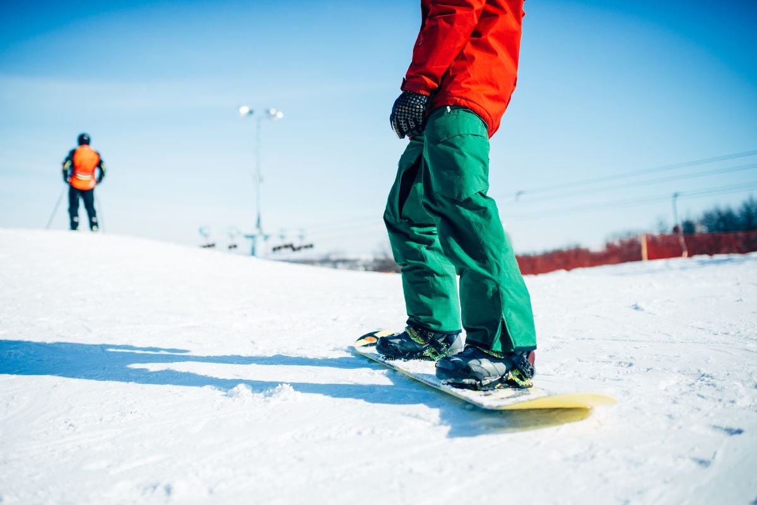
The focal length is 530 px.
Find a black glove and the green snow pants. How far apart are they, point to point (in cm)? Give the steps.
Black glove: at (409, 114), depth ≈ 187.3 cm
Green snow pants: at (457, 238), depth ≈ 176.7 cm
Offset across the image ≈ 46.7 cm
Depth offset = 187.3 − 176.7 = 10.6 cm
Total distance = √(offset across the image² + depth offset²) = √(46.7² + 10.6²) = 47.9 cm
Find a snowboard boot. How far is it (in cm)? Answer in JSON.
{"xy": [487, 369], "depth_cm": 161.4}
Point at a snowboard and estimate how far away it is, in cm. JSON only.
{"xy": [481, 397], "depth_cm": 150.1}
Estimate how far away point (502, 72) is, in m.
1.864
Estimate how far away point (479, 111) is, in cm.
180.9
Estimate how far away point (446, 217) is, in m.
1.815
